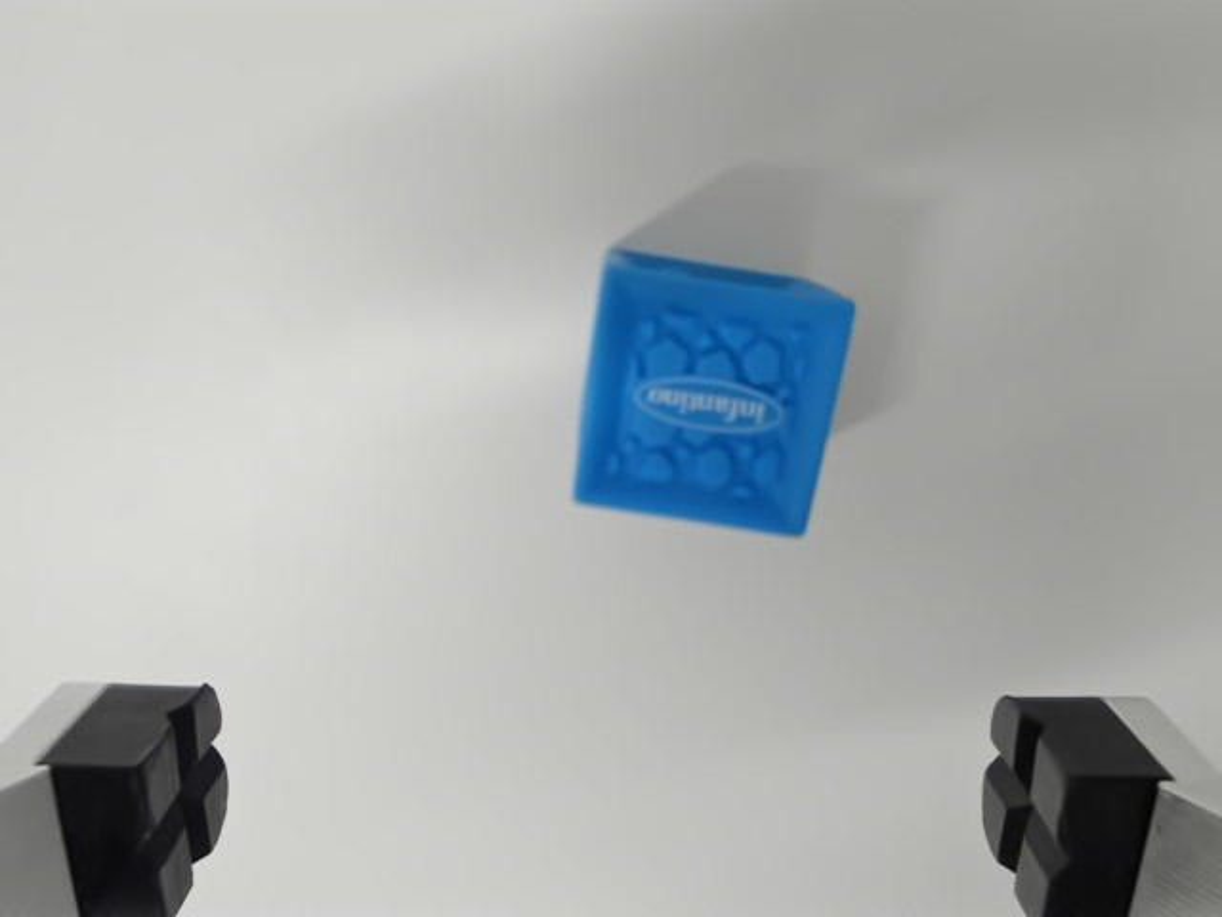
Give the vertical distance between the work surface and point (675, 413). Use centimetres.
4.9 centimetres
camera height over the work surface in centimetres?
25.6 centimetres
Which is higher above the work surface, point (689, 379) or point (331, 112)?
point (689, 379)
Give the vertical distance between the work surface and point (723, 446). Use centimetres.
4.9 centimetres
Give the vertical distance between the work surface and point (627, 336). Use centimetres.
4.9 centimetres
